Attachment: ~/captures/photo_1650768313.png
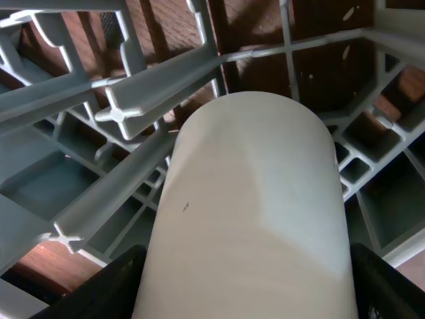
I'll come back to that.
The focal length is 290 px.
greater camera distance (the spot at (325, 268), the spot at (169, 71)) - The spot at (169, 71)
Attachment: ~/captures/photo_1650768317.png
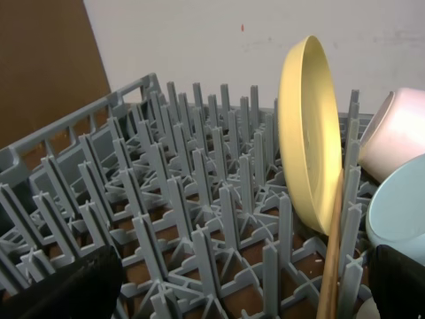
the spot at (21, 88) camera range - 0.548 m
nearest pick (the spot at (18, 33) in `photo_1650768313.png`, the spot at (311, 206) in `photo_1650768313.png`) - The spot at (311, 206) in `photo_1650768313.png`
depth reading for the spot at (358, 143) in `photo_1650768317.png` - 0.291 m
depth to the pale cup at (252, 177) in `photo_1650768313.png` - 0.080 m
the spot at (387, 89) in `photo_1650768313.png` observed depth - 0.130 m
